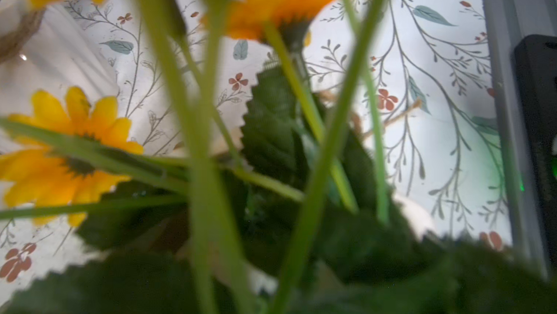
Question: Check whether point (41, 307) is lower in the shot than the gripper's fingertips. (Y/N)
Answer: Y

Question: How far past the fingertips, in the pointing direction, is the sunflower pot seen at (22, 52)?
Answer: ~5.9cm

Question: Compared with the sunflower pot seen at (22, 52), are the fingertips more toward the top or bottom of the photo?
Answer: bottom

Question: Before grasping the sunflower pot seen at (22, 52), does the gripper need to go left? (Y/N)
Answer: Y

